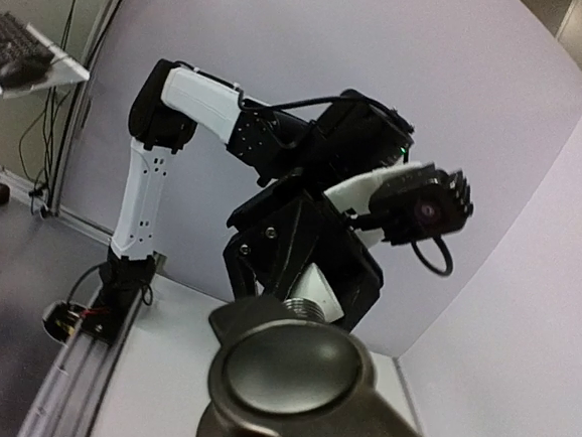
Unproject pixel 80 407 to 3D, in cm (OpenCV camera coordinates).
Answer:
(-31.8, 28.4, 40.3)

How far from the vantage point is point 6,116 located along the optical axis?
690 mm

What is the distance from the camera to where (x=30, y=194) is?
2.217 feet

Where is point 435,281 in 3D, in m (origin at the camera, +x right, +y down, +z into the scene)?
(0.390, 0.170, 0.872)

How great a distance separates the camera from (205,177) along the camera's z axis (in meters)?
0.709

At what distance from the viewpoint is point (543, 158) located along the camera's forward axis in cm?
72.7

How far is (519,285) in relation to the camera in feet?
2.343

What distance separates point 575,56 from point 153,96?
4.239ft

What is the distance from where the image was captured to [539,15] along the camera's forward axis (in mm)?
874

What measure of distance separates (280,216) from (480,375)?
30.98 inches

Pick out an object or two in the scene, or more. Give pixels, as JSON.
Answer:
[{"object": "metal tap", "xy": [291, 374]}]

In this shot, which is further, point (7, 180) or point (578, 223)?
point (7, 180)

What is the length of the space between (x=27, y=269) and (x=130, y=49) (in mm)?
480

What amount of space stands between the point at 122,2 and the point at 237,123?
1.574 ft

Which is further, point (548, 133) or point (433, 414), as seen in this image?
point (433, 414)

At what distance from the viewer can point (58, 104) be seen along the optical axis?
61.8 cm

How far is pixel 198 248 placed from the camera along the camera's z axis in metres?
0.778
